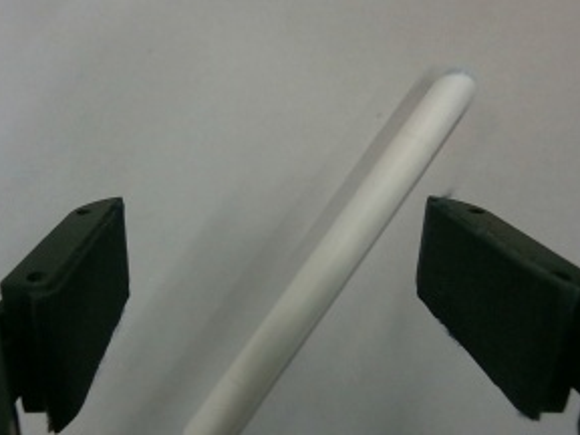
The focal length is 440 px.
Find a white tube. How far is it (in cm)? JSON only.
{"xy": [242, 389], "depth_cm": 13.4}
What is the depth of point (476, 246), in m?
0.080
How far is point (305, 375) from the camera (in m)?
0.134
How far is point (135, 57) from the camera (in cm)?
15.5
